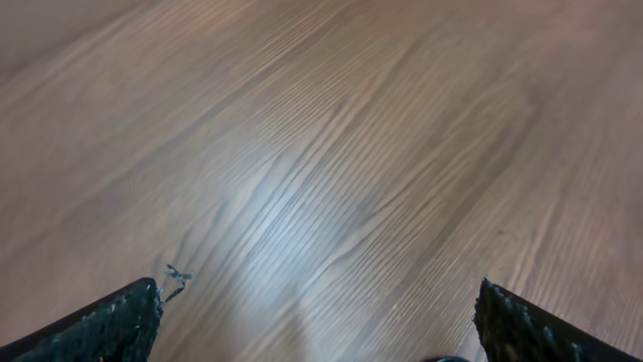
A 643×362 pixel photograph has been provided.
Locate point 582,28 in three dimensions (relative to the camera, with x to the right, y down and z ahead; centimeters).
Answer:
(43.8, -25.8, 54.5)

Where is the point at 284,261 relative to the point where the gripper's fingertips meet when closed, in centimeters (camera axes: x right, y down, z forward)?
(-3.8, 4.8, 23.8)

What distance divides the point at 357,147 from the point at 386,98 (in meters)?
0.084

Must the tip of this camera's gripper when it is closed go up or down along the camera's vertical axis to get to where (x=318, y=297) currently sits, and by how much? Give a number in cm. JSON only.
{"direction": "down", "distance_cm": 8.3}

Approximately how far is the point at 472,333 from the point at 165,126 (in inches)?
15.75

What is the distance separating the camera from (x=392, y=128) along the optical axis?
40.9 cm

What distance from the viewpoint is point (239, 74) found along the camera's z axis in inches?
15.43

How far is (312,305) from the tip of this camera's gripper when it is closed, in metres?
0.247

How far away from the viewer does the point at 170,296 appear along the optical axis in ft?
0.997

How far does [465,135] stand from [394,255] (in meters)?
0.193

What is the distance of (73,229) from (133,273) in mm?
70

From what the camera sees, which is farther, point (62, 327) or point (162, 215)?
point (162, 215)

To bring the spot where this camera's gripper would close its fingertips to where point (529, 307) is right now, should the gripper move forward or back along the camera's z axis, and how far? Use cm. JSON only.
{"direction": "back", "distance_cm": 1.9}

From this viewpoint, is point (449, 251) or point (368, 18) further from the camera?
point (368, 18)

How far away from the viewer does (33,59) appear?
35.0cm

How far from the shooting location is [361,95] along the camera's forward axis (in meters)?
0.417

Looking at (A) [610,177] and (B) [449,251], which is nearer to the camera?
(B) [449,251]

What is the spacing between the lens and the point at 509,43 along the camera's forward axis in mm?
501

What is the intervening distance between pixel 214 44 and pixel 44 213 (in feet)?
0.835

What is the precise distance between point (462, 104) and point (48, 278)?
501 millimetres

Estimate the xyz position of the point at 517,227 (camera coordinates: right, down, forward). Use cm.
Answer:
(24.1, 5.7, 40.0)

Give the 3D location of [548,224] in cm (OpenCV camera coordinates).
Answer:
(28.5, 5.5, 40.9)

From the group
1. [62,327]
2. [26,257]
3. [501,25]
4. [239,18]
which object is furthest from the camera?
[501,25]

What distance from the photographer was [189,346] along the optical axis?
294 millimetres

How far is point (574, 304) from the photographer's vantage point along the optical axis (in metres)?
0.381

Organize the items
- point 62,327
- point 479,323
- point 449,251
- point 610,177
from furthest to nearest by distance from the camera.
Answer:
point 610,177, point 449,251, point 479,323, point 62,327

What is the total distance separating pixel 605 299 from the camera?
392mm
